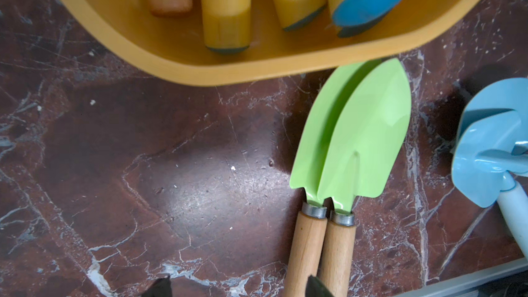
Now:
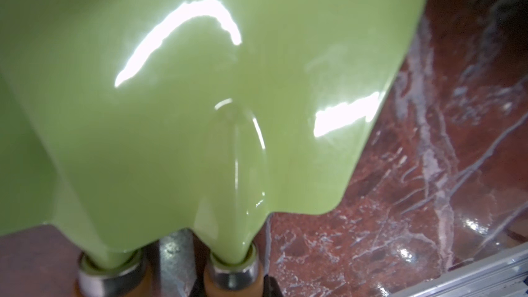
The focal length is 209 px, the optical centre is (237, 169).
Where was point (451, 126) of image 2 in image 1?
[425, 186]
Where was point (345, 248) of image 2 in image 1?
[377, 241]
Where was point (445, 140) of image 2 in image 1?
[423, 192]
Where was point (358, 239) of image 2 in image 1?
[384, 237]
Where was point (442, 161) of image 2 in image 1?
[422, 201]
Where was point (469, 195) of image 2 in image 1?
[433, 226]
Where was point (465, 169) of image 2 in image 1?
[431, 209]
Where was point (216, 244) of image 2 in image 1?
[341, 208]
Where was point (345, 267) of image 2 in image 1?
[374, 257]
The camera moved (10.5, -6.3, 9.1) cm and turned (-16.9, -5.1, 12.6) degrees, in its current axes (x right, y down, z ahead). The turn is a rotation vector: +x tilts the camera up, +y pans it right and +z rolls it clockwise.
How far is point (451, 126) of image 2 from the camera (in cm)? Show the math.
Match in image 1: (425, 186)
Lens distortion: small
Without the rotation = (425, 186) rotated by (16.9, 5.1, -12.6) degrees = (465, 72)
Parallax in y = 72 - 126 = -54 px
Pixels from centre = 72 - 169 = -97 px
Depth = (focal length · move down - pixels from centre · move ahead) / parallax = (209 · (-6.3) - (-97) · 9.1) / (-54) = (-1316.7 - (-882.7)) / (-54) = -434 / (-54) = 8.0 cm
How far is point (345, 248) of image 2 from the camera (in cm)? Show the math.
Match in image 1: (377, 241)
Lens distortion: small, but non-square pixels can throw off triangulation
Depth by eye ≈ 10.2 cm
